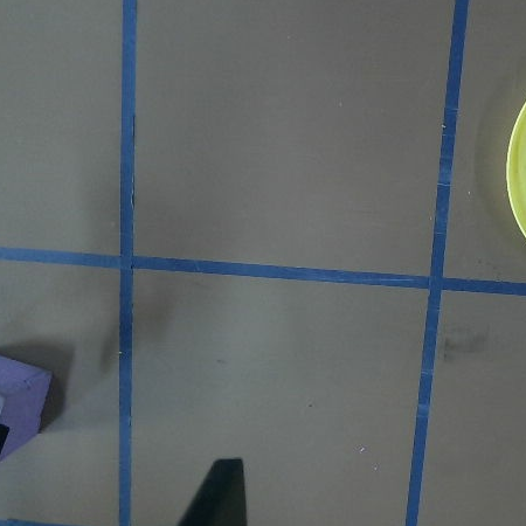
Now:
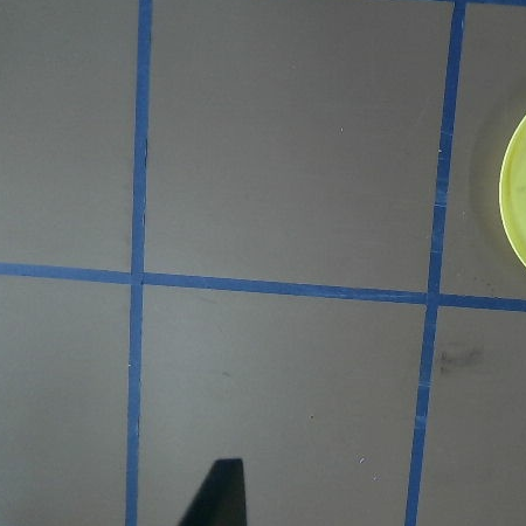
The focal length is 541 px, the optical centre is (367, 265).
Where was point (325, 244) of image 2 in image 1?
[323, 226]
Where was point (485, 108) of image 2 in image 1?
[492, 80]
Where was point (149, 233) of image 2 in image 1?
[138, 214]
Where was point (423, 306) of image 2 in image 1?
[426, 291]
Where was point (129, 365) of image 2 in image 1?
[119, 352]
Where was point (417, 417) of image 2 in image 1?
[419, 406]
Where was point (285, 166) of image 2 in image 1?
[281, 143]
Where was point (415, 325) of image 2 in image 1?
[417, 310]
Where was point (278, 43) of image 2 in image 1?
[272, 12]
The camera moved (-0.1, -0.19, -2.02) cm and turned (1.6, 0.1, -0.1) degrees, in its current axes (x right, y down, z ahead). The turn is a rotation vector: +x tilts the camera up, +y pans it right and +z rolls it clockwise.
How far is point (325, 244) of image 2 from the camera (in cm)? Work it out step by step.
Same point in image 1: (323, 226)
Lens distortion: small
Corrected for the turn = (323, 226) rotated by (-1.6, -0.1, 0.1) degrees = (322, 241)
Parallax in x = 322 − 325 = -3 px, too small to triangulate
Depth ≈ 44.0 cm
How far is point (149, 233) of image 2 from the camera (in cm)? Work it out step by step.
Same point in image 1: (138, 214)
Lens distortion: small
Corrected for the turn = (138, 214) rotated by (-1.6, -0.1, 0.1) degrees = (137, 229)
Parallax in x = 137 − 149 = -12 px
Pixels from centre = 137 − 367 = -230 px
Depth = (focal length × move right − pixels from centre × move ahead) ÷ parallax = (541 × (-0.1) − (-230) × (-2.02)) ÷ (-12) = (-54.1 − 464.6) ÷ (-12) = -518.7 ÷ (-12) = 43.2 cm
